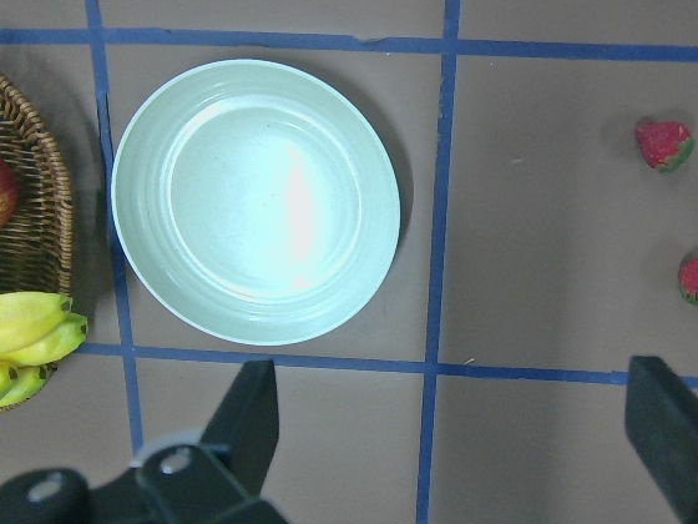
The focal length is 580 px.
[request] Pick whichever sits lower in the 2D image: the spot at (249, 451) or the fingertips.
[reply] The spot at (249, 451).
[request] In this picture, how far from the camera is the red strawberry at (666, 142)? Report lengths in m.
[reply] 0.363 m.
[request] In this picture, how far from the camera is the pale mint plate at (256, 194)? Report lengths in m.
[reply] 0.407 m.
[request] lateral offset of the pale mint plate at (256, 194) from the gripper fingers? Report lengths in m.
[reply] Left by 0.124 m.
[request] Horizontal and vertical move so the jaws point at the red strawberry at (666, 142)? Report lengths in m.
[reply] Right by 0.144 m; up by 0.049 m.
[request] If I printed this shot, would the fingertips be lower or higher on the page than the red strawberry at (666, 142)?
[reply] Lower.
